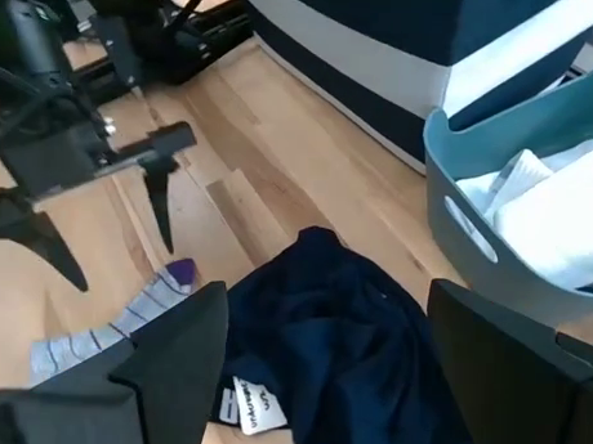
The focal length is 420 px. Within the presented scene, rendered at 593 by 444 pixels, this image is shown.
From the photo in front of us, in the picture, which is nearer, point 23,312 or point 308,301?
point 308,301

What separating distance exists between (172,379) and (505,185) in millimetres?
377

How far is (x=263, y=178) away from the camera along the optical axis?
470 millimetres

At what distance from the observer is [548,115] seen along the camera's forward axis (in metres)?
0.406

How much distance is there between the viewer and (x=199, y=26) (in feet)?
2.005

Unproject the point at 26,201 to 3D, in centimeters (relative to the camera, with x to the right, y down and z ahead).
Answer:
(-19.3, -1.5, 29.4)

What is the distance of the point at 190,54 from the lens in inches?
22.61

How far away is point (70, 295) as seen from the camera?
1.355 ft

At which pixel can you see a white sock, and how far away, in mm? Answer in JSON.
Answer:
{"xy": [571, 212], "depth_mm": 334}

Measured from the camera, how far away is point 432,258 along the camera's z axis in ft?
1.267

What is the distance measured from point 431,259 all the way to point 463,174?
94 millimetres

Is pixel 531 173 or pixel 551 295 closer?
pixel 551 295

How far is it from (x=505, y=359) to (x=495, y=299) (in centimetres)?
28.5

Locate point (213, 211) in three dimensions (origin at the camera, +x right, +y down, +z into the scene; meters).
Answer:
(-0.090, -0.011, 0.451)

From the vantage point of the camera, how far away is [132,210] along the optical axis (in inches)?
18.27

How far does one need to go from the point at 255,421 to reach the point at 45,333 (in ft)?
0.761

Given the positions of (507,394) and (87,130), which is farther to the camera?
(87,130)

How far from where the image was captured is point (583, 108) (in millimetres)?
416
